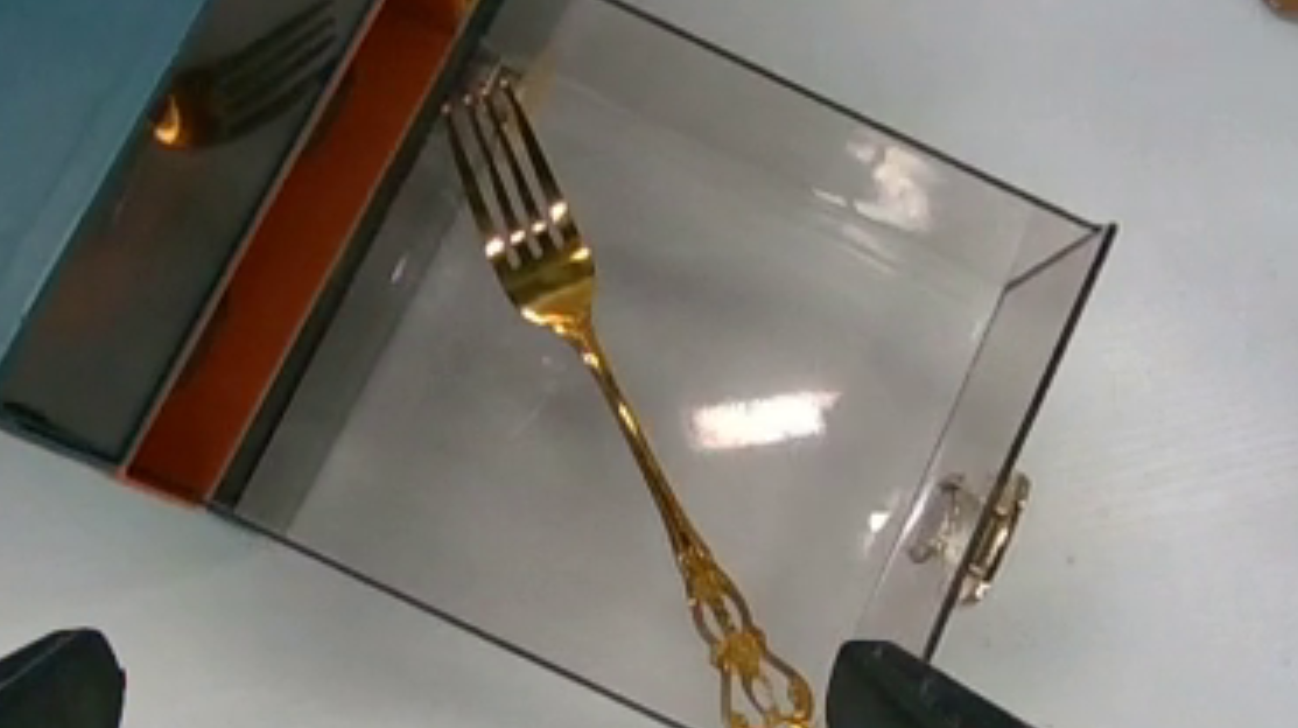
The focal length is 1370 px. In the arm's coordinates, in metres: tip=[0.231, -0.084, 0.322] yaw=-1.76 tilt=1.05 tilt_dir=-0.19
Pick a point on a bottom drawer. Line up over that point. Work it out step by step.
Bottom drawer: pixel (834, 309)
Where the gripper would land: (516, 717)
Offset right in the image ≈ 0.109 m
Offset up in the image ≈ 0.139 m
Image right, in the arm's axes = (cos(yaw), sin(yaw)) = (cos(-1.76), sin(-1.76)) = (-0.188, -0.982)
Image up, in the arm's axes = (-sin(yaw), cos(yaw)) = (0.982, -0.188)
Move = offset right × image right + offset up × image up = 0.109 × (-0.188, -0.982) + 0.139 × (0.982, -0.188) = (0.116, -0.133) m
Goal = tip + move = (0.231, -0.084) + (0.116, -0.133) = (0.347, -0.217) m
Distance to move = √(0.116² + (-0.133)²) = 0.176 m
Lined up already (within 0.02 m)? 0.176 ≥ 0.02, so no
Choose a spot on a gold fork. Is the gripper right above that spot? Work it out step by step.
Gold fork: pixel (540, 257)
Where the gripper would land: (516, 717)
Offset right in the image ≈ 0.008 m
Offset up in the image ≈ 0.117 m
Image right, in the arm's axes = (cos(yaw), sin(yaw)) = (cos(-1.76), sin(-1.76)) = (-0.188, -0.982)
Image up, in the arm's axes = (-sin(yaw), cos(yaw)) = (0.982, -0.188)
Move = offset right × image right + offset up × image up = 0.008 × (-0.188, -0.982) + 0.117 × (0.982, -0.188) = (0.113, -0.030) m
Goal = tip + move = (0.231, -0.084) + (0.113, -0.030) = (0.344, -0.114) m
Distance to move = √(0.113² + (-0.030)²) = 0.117 m
Lined up (within 0.02 m)? 0.117 ≥ 0.02, so no
